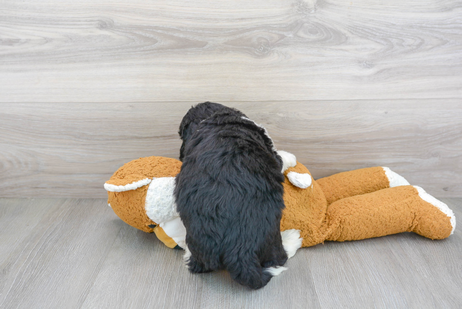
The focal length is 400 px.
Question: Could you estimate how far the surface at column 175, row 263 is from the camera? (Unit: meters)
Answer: Maybe 0.798 meters.

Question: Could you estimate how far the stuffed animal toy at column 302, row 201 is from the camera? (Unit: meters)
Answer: Maybe 0.812 meters.

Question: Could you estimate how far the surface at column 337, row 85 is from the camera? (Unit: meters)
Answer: Maybe 0.945 meters.

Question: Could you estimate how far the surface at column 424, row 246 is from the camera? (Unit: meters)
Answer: Maybe 0.823 meters.

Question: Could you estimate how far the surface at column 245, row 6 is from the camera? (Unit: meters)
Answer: Maybe 0.903 meters.

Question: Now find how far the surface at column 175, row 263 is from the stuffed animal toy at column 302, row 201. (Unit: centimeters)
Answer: Estimated: 28.1 centimeters.

